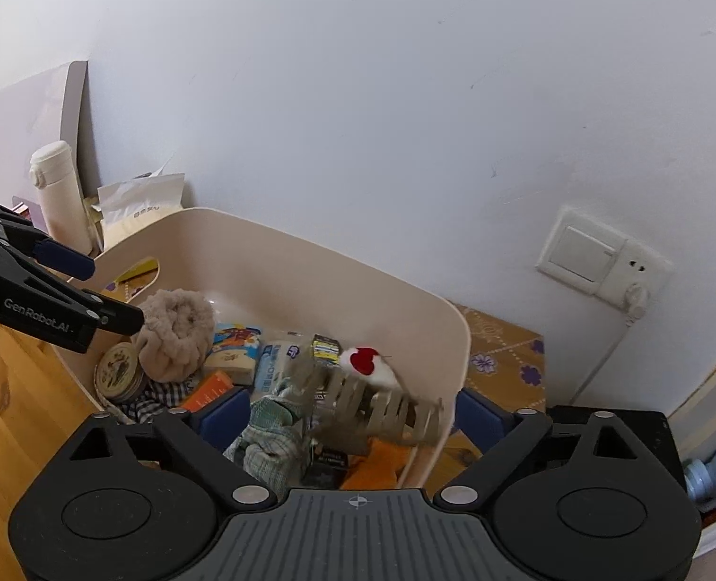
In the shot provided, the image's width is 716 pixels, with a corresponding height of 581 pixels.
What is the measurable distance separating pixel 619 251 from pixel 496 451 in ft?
1.267

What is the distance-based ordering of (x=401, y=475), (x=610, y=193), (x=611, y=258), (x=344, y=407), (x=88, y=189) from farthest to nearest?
(x=88, y=189) → (x=611, y=258) → (x=610, y=193) → (x=344, y=407) → (x=401, y=475)

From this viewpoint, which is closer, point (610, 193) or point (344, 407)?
point (344, 407)

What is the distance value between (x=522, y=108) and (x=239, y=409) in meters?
0.358

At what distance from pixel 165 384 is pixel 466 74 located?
15.73 inches

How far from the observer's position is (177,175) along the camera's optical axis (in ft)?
1.300

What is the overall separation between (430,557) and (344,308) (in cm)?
27.6

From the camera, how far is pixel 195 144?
1.480 ft

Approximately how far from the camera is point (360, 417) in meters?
0.230

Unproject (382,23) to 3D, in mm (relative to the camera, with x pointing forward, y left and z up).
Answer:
(290, -25, 278)

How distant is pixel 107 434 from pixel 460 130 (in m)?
0.377

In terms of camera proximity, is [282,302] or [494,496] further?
[282,302]

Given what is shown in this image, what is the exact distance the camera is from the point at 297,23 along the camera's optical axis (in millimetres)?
312

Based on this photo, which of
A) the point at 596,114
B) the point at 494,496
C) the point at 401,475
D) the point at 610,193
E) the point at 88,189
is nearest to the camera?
the point at 494,496

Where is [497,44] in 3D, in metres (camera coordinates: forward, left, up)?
(0.266, -0.135, 0.245)

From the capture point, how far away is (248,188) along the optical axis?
46.8 cm

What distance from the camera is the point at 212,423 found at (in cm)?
9.6

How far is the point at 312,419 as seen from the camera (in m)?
0.214

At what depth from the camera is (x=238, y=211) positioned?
496 millimetres

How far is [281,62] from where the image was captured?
0.347m

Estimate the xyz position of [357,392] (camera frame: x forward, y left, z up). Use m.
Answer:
(0.245, 0.000, -0.073)

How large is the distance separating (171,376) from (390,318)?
0.187m

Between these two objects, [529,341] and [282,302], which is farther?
[529,341]
